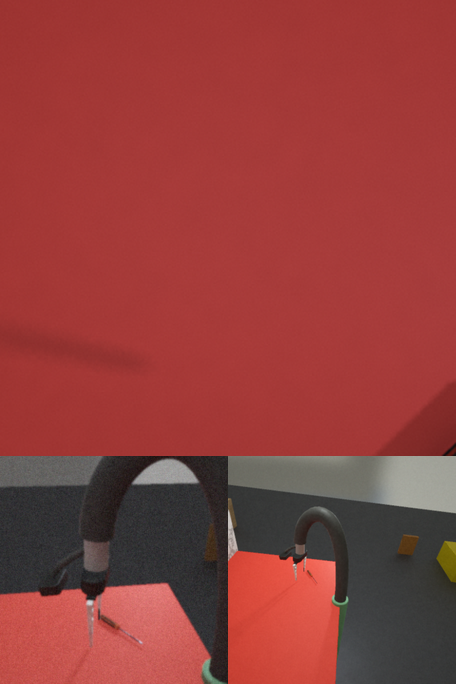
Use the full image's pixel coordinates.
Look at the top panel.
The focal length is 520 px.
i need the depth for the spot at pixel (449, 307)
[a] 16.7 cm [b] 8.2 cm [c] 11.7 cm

[a] 16.7 cm

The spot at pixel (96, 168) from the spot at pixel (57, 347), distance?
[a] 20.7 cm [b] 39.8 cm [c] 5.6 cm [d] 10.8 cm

[c] 5.6 cm

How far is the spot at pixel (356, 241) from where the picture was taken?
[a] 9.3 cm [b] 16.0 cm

[b] 16.0 cm

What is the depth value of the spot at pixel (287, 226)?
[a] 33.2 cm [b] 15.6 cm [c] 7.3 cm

[b] 15.6 cm

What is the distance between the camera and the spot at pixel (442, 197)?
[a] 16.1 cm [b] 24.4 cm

[a] 16.1 cm

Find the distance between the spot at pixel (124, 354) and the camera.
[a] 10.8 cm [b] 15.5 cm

[b] 15.5 cm

